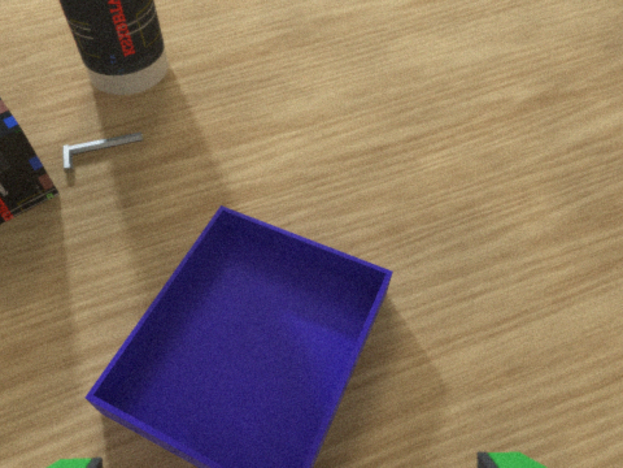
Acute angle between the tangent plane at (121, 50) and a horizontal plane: 90 deg
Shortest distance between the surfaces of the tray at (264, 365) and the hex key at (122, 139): 85 millimeters
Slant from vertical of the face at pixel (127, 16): 0 deg
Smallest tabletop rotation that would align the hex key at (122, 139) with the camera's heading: 71 deg
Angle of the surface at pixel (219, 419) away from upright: 90 deg
